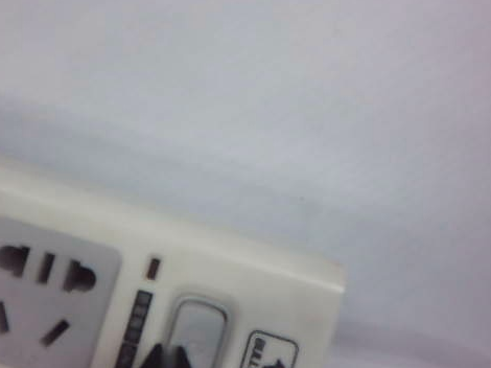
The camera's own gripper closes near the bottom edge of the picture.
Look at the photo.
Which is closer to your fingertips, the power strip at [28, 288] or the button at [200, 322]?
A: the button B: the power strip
A
